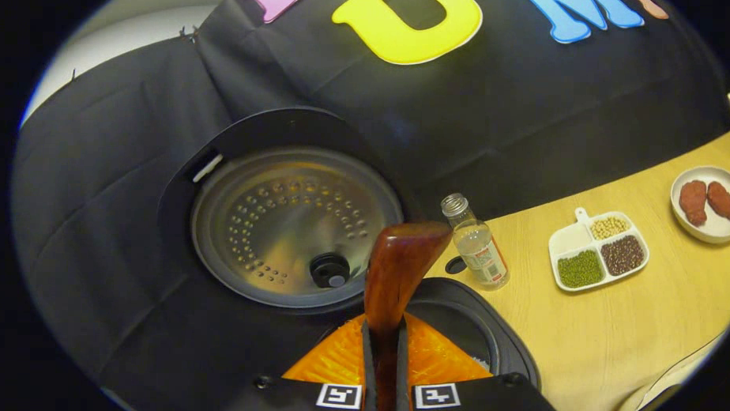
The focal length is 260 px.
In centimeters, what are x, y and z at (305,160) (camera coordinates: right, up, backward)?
(-4.2, 3.6, -17.4)

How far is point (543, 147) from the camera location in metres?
0.48

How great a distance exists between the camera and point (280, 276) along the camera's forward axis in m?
0.23

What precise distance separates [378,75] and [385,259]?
1.990 ft

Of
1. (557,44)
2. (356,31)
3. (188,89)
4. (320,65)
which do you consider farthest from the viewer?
(188,89)

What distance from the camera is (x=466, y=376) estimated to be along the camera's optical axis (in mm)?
71

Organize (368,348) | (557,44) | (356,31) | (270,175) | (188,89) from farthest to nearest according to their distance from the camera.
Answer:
(188,89), (356,31), (557,44), (270,175), (368,348)

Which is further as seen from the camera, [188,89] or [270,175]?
[188,89]

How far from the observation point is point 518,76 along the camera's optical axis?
0.43 meters

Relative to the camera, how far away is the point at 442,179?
62.9cm

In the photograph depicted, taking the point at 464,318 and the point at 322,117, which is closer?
the point at 322,117

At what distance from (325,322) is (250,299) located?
93mm

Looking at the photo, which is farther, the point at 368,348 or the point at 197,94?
the point at 197,94

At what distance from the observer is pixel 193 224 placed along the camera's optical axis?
0.558 ft

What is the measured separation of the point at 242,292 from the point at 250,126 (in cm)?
17.6

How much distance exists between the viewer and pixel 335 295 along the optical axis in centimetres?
25.1

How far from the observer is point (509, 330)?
0.501 ft

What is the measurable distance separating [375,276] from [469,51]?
1.980 ft

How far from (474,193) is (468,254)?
0.960 ft

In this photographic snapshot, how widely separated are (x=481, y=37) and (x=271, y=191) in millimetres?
593

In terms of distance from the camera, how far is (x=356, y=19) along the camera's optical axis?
492mm

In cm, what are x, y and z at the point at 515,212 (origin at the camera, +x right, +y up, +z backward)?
(39.7, -2.0, -59.0)

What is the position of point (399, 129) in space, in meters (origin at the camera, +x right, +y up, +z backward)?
(0.084, 0.217, -0.608)
